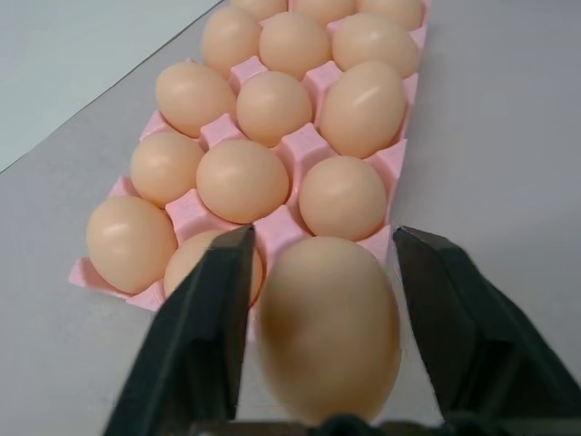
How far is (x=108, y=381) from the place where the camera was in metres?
0.16

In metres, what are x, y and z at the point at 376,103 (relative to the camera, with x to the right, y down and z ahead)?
(0.039, -0.053, 0.161)

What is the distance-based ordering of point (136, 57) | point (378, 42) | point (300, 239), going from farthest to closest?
point (136, 57)
point (378, 42)
point (300, 239)

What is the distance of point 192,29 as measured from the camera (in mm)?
286

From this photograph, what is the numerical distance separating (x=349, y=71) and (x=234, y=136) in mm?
63

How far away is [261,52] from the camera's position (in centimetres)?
19.5

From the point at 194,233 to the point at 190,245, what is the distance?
0.048 feet

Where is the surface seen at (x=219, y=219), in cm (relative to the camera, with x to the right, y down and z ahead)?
(-3.1, 0.0, 16.1)

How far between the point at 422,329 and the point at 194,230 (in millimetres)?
108

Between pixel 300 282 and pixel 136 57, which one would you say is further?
pixel 136 57

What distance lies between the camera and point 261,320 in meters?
0.10

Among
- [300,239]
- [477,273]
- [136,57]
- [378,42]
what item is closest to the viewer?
[477,273]

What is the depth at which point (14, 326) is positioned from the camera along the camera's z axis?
184 millimetres

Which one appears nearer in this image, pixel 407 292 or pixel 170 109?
pixel 407 292

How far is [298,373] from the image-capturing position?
84 mm

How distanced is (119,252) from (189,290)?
0.10 meters

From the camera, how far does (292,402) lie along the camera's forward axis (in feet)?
0.28

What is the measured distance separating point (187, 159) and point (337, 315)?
113mm

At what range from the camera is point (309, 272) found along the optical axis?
0.301ft

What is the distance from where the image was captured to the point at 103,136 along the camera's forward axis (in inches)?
9.50

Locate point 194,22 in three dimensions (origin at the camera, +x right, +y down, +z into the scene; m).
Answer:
(-0.078, -0.163, 0.292)

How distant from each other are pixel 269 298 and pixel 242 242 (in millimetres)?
22
